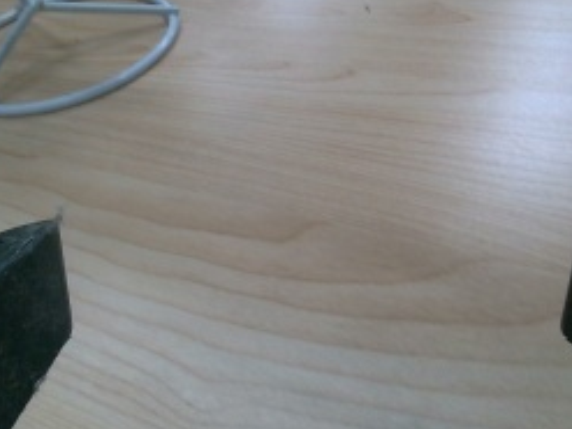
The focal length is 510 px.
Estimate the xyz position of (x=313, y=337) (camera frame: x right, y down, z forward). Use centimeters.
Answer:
(0.8, 3.7, 15.1)

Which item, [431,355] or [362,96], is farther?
[362,96]

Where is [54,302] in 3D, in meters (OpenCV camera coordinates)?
(-0.040, 0.015, 0.086)

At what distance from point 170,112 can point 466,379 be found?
0.169m

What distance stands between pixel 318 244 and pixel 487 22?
0.553ft

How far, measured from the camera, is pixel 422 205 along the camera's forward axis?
0.181 m

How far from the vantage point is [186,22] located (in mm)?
296

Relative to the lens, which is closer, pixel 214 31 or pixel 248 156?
pixel 248 156

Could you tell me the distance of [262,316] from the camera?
0.157 metres

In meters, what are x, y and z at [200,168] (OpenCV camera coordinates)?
(-0.035, -0.019, 0.206)

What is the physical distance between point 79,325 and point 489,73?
0.660 feet

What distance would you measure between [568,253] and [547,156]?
4.6cm

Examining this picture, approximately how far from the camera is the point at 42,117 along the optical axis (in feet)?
0.800

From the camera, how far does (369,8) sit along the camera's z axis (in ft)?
0.934

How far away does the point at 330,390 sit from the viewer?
139 mm

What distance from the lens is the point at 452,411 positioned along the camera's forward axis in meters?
0.133

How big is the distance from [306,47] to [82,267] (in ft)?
0.522

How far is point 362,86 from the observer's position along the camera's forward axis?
234mm

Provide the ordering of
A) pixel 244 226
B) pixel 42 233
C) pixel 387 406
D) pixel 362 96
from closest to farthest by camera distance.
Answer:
pixel 42 233 < pixel 387 406 < pixel 244 226 < pixel 362 96

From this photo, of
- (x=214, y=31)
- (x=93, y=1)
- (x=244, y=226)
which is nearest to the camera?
(x=244, y=226)

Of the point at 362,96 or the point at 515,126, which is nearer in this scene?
the point at 515,126

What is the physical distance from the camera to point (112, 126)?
23.2 cm

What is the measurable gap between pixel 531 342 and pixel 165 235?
4.85 inches
